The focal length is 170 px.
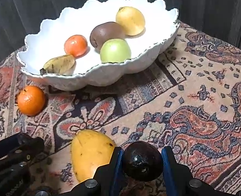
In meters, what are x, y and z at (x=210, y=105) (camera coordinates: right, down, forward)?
(0.114, 0.009, 0.191)

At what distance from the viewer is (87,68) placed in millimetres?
279

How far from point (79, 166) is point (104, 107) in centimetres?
9.7

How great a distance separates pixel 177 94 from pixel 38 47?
0.895 feet

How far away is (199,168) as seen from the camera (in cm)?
14.7

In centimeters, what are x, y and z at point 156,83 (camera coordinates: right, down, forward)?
(5.1, -2.1, 23.5)

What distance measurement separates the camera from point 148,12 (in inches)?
12.14

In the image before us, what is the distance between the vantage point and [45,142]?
204 mm

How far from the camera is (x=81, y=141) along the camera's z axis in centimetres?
16.3

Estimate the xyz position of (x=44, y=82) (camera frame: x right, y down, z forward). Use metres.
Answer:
(-0.108, -0.023, 0.221)

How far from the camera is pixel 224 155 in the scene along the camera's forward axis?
148mm

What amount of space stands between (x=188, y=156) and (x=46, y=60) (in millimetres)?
287

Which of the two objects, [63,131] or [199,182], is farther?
[63,131]

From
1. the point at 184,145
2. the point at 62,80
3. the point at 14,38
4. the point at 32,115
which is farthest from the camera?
the point at 14,38

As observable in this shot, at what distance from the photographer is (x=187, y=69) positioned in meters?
0.238

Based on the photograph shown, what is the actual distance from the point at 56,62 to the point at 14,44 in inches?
14.29

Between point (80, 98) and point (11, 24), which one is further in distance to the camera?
point (11, 24)

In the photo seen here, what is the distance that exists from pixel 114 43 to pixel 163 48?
68mm

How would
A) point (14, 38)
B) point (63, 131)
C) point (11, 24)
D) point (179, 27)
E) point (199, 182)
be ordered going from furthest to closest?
point (14, 38) → point (11, 24) → point (179, 27) → point (63, 131) → point (199, 182)

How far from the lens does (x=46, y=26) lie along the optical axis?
32.1 centimetres

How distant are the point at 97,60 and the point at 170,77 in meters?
0.129

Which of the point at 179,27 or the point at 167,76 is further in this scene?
the point at 179,27

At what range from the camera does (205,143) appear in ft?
0.535
